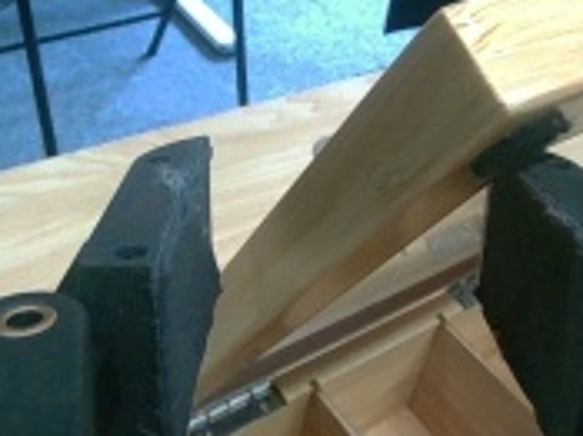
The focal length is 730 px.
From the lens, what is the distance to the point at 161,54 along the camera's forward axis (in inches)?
67.57

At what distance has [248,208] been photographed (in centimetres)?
46.8

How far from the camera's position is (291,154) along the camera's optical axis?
0.52 meters

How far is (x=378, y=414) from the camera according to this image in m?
0.34

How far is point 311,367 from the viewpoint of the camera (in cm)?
29.0

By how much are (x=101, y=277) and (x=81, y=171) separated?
1.381 ft

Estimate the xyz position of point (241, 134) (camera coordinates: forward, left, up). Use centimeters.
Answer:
(52.8, 3.7, 6.1)

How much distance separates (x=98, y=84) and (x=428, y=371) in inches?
55.02

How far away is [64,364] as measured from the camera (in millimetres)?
65

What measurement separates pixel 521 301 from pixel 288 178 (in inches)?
16.05

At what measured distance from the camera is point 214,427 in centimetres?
26.7

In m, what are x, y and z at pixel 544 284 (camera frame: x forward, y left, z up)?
(0.086, -0.030, -0.008)

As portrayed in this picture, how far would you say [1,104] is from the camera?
1.51 metres

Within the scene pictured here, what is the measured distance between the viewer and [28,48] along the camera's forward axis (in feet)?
3.79

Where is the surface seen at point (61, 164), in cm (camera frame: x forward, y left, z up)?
(47.9, 15.3, 3.6)
